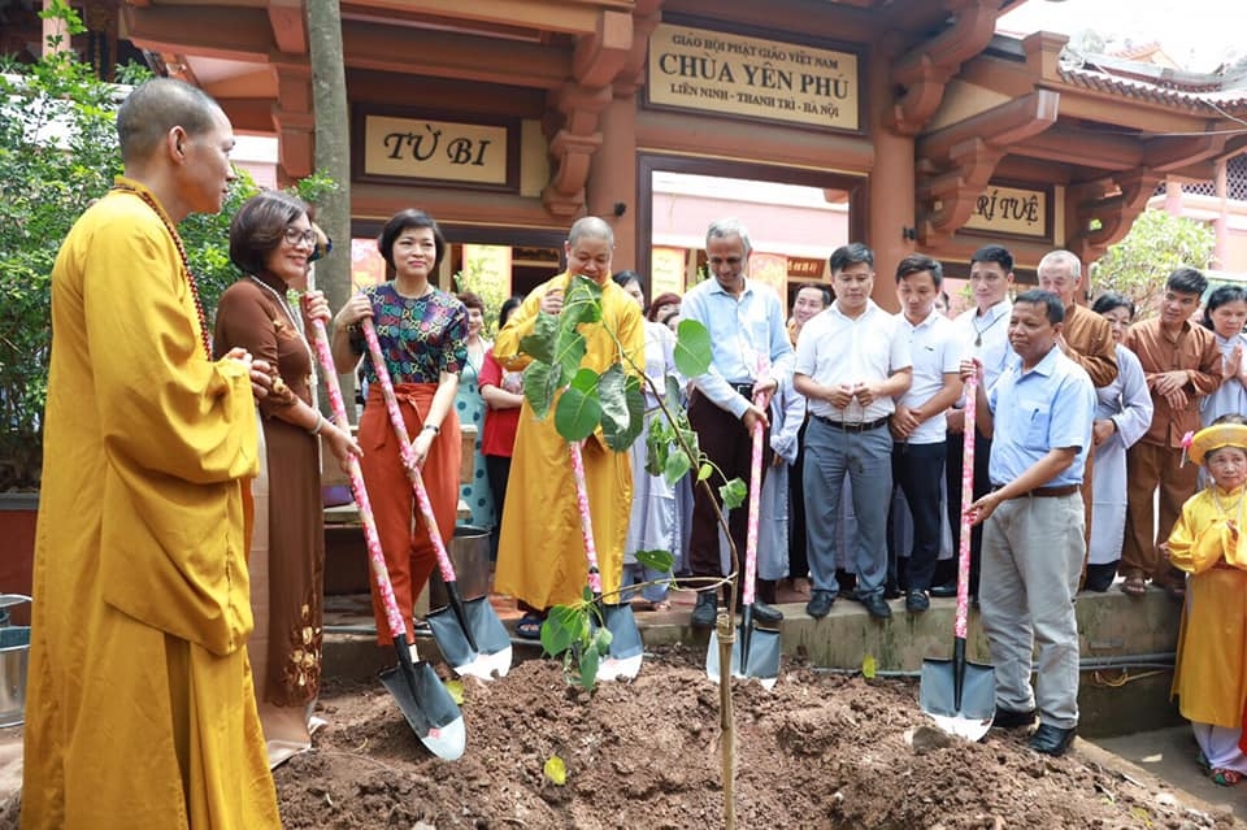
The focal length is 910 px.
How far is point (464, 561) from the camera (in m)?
3.95
